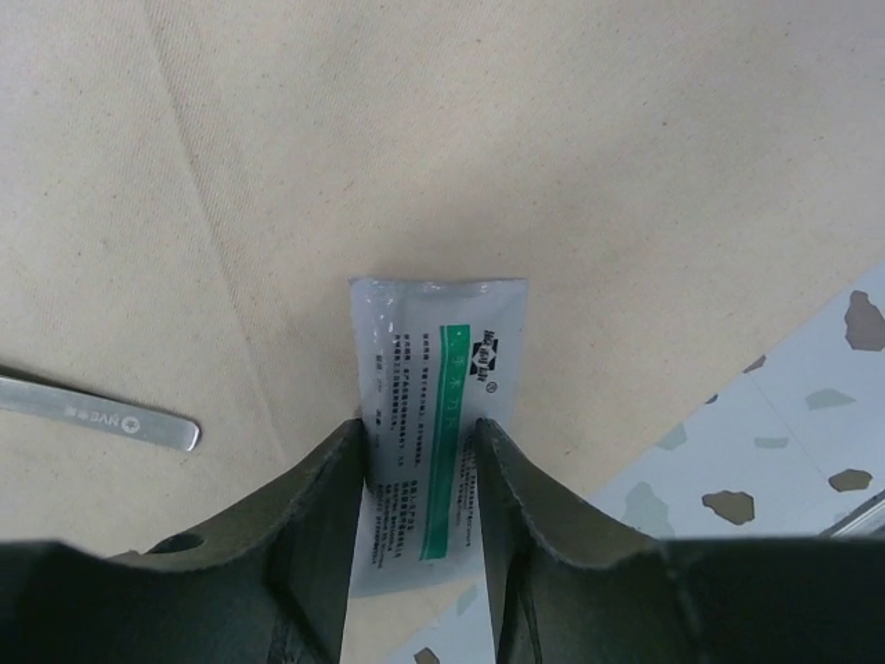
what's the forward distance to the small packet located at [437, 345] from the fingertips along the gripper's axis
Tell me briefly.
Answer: About 1 centimeter, forward only.
